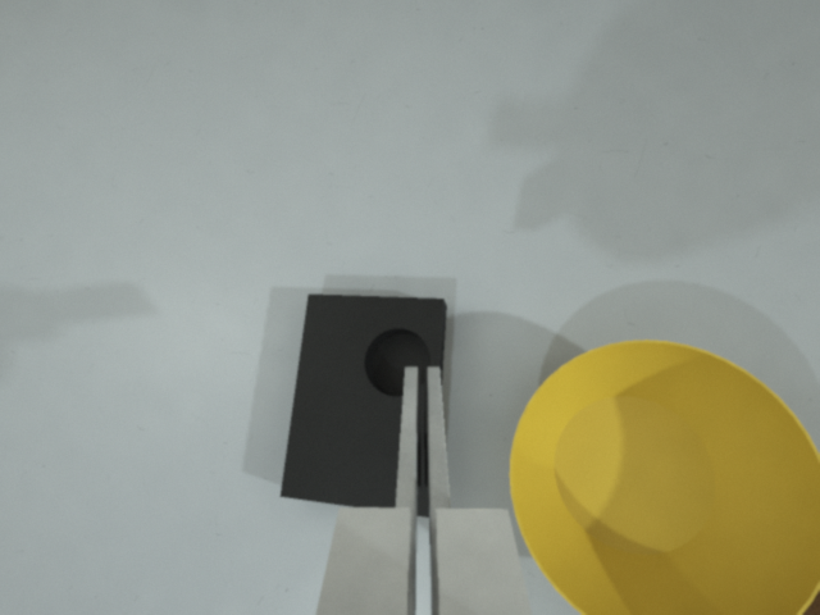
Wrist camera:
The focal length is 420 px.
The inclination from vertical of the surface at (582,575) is 32°.
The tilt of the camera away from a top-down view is 17°.
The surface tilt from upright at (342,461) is 90°.
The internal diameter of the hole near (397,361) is 4.2 cm.
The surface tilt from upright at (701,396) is 36°.
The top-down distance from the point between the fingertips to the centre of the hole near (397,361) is 3.8 cm.
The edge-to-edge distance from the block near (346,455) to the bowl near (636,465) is 4.8 cm.
